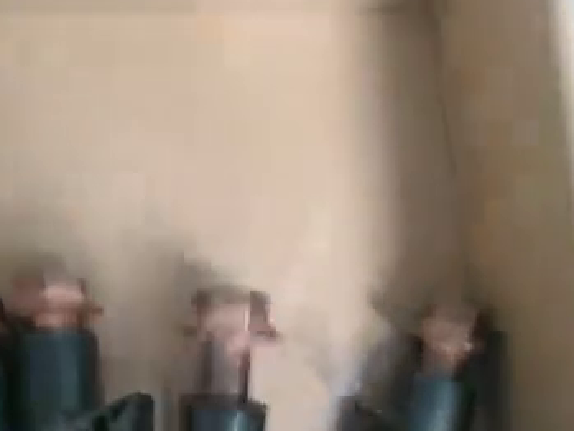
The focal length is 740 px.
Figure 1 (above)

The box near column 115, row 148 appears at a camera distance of seventeen centimetres.
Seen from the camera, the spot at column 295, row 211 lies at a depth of seventeen centimetres.
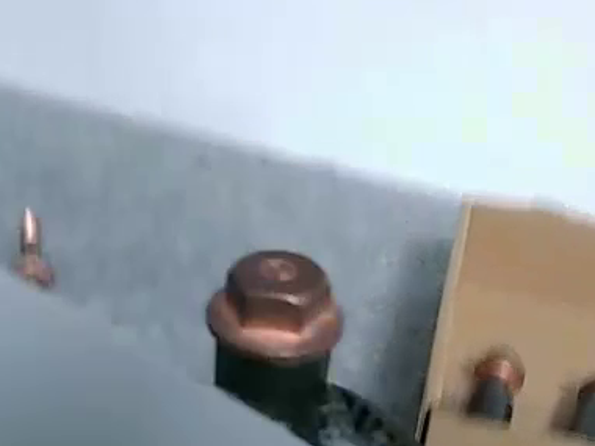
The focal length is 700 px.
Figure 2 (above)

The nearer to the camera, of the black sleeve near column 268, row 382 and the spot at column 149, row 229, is the black sleeve near column 268, row 382.
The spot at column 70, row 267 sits thirty-seven centimetres from the camera.
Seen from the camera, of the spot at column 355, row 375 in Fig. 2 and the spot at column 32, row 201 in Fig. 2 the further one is the spot at column 32, row 201 in Fig. 2.
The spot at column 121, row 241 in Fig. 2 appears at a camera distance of thirty-nine centimetres.
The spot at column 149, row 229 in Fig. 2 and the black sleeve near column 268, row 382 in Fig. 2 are thirty-one centimetres apart.
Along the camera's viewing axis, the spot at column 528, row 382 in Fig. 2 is thirty centimetres out.
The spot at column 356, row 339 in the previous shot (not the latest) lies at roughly seventeen centimetres from the camera.
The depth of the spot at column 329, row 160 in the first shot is eighteen centimetres.
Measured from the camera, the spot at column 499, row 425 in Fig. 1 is sixteen centimetres away.
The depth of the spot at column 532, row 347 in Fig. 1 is fifteen centimetres.
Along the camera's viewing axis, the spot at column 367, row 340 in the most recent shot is thirty-three centimetres out.
